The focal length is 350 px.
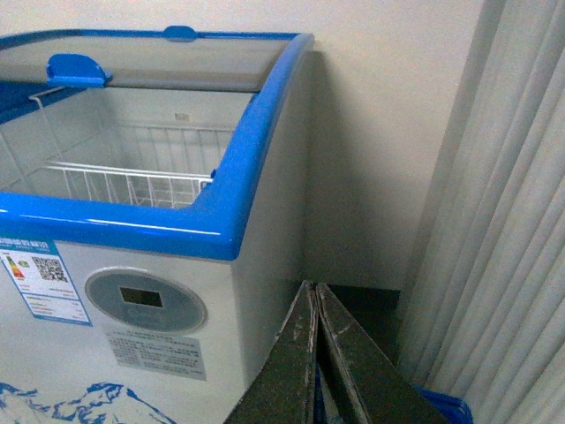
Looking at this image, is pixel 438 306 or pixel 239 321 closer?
pixel 239 321

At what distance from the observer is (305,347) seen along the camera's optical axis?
0.229 ft

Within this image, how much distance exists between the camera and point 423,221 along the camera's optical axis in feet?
2.629

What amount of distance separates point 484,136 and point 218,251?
1.595 ft

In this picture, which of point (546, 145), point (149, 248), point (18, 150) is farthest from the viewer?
point (18, 150)

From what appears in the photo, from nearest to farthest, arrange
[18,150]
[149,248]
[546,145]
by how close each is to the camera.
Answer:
[149,248]
[546,145]
[18,150]

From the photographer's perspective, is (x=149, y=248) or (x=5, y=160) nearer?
(x=149, y=248)

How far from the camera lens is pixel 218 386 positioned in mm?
341

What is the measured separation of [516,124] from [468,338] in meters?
0.348

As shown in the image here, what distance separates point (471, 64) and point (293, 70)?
1.164 feet

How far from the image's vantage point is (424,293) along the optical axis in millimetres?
755

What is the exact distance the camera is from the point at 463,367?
610mm

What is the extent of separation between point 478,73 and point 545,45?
0.581ft

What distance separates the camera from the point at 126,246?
10.17 inches

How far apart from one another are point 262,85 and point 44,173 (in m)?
0.457

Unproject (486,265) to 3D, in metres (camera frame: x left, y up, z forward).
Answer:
(-0.314, -0.076, 0.536)

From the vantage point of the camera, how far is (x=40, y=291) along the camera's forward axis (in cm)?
30.7

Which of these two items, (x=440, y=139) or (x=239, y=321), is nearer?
(x=239, y=321)

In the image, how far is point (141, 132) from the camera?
798mm

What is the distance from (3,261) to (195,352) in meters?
0.179

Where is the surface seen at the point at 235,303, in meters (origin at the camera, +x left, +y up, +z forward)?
(0.037, -0.068, 0.276)

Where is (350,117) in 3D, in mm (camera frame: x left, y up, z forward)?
(-136, 201, 711)

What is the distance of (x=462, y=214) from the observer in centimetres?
60.5
